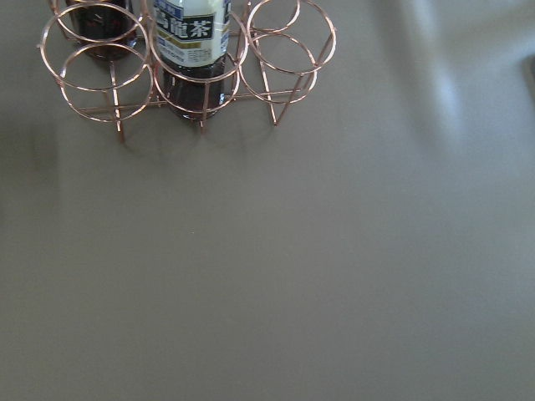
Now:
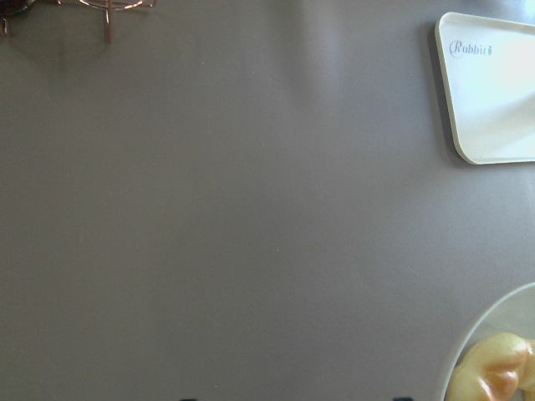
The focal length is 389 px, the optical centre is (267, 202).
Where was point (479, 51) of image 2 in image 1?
out of view
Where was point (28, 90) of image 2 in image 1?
[224, 172]
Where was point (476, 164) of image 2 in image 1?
out of view
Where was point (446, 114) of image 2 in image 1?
out of view
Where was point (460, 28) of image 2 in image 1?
out of view
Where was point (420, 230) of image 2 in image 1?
out of view
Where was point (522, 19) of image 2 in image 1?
out of view
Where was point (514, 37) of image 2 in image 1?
out of view
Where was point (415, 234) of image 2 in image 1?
out of view
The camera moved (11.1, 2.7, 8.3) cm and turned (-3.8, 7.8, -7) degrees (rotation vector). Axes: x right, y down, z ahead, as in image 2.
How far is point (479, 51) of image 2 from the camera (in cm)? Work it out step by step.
Same point in image 1: out of view, so can't triangulate
Depth by eye ≈ 56.6 cm
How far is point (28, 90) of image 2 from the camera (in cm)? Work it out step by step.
Same point in image 1: (224, 172)
Lens distortion: small
Without the rotation = (224, 172) rotated by (3.8, -7.8, 7) degrees = (175, 136)
Shift in x = 175 - 28 = 147 px
Pixels from centre = 175 - 267 = -92 px
Depth = (focal length · move right - pixels from centre · move ahead) / shift = (389 · 11.1 - (-92) · 8.3) / 147 = (4317.9 - (-763.6)) / 147 = 5081.5 / 147 = 34.6 cm
